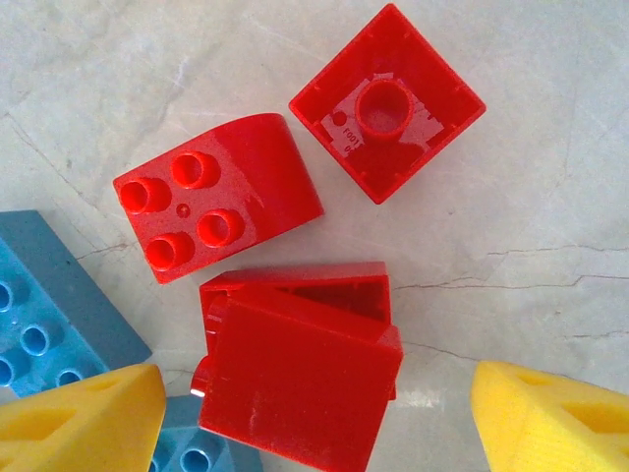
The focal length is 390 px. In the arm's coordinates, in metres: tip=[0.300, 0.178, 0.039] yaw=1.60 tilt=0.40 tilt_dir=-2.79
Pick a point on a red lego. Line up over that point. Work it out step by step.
Red lego: pixel (387, 103)
Spot straight below the gripper: (316, 383)
Error right in the image ≈ 0.017 m
Error up in the image ≈ 0.067 m
Image right, in the arm's axes = (cos(yaw), sin(yaw)) = (cos(1.60), sin(1.60)) = (-0.029, 1.000)
Image up, in the arm's axes = (-sin(yaw), cos(yaw)) = (-1.000, -0.029)
Move = error right × image right + error up × image up = 0.017 × (-0.029, 1.000) + 0.067 × (-1.000, -0.029) = (-0.067, 0.015) m
Target = tip + move = (0.300, 0.178) + (-0.067, 0.015) = (0.233, 0.193) m
Length of the move = √((-0.067)² + 0.015²) = 0.069 m
Already lined up (within 0.02 m)? 0.069 ≥ 0.02, so no
